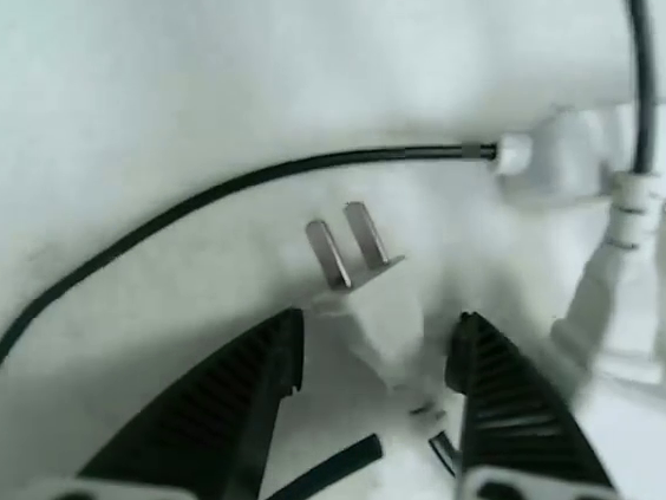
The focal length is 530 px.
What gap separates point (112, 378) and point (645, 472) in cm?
11.2

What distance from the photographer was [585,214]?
13.8 cm

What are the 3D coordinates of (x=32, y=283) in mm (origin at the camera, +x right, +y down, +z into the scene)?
(-68, 8, 123)

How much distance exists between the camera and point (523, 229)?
0.136m

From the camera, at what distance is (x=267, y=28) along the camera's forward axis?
139 millimetres

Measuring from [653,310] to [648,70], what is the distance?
0.150 ft

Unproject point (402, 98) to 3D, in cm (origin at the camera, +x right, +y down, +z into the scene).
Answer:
(1.8, -3.9, 13.9)

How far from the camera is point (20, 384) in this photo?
11.9 cm

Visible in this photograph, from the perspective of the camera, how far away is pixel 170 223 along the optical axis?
0.128 metres

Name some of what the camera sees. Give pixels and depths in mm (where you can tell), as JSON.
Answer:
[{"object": "white two-prong plug", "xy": [379, 313], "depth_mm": 125}, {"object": "black cable", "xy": [247, 184]}, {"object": "white connector", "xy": [542, 167], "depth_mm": 117}, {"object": "white table", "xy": [188, 72], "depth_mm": 135}]

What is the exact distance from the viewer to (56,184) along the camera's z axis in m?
0.127

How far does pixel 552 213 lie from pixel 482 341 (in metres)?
0.042

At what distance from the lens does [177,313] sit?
0.408ft

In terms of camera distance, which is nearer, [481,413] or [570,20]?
[481,413]

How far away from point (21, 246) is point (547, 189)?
0.391ft

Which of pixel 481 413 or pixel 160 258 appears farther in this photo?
pixel 160 258

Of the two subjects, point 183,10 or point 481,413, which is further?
point 183,10

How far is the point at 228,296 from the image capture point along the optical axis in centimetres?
12.6
